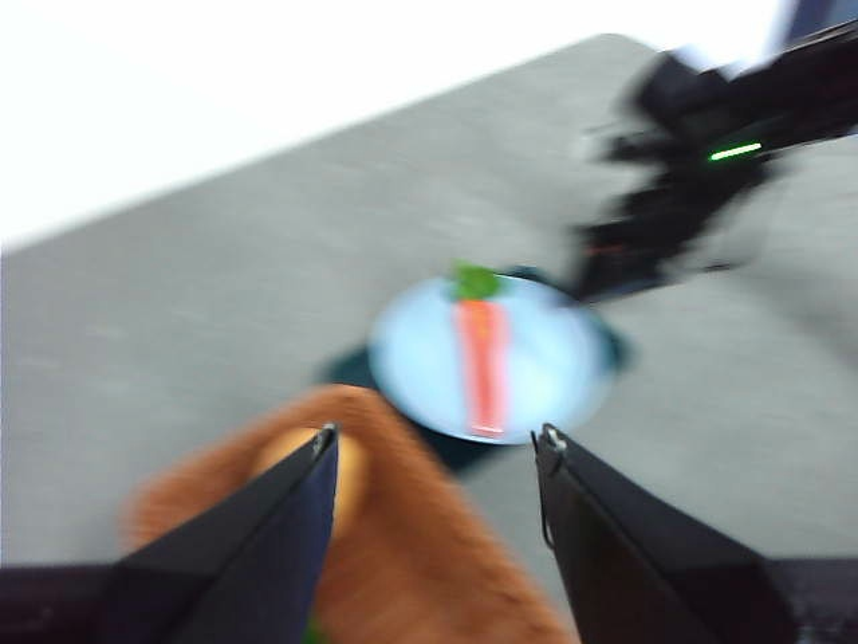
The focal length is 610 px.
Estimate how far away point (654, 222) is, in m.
0.514
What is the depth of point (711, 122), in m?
0.444
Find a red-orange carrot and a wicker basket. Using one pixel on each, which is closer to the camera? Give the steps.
Red-orange carrot: at (480, 321), depth ≈ 61.8 cm
Wicker basket: at (418, 570), depth ≈ 44.1 cm
Comparison: 44.1 < 61.8
Closer to the camera: wicker basket
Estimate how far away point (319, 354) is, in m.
0.598
